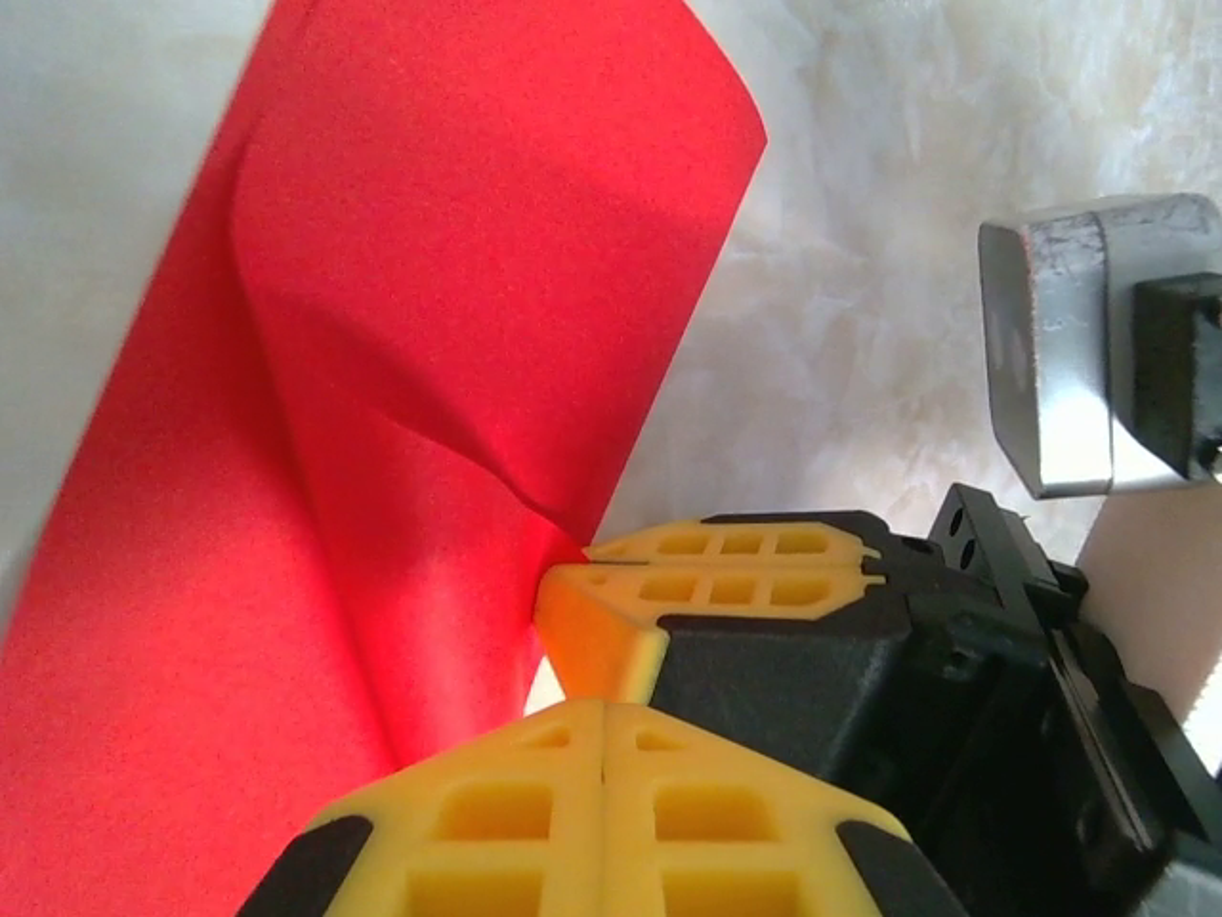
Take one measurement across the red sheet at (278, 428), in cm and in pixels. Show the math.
Physical span ≈ 8.6 cm
Opposite edges: (118, 359), (570, 555)
Span in pixels = √((570 − 118)² + (555 − 359)²) = 493 px
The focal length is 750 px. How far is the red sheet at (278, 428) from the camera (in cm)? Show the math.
Distance from the camera = focal length × physical span / span in pixels = 750 × 8.6 / 493 = 13.1 cm
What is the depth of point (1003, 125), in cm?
25.0
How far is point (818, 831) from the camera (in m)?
0.062
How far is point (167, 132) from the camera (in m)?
0.097
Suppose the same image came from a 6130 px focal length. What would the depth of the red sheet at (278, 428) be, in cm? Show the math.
Distance from the camera = focal length × physical span / span in pixels = 6130 × 8.6 / 493 = 106.9 cm
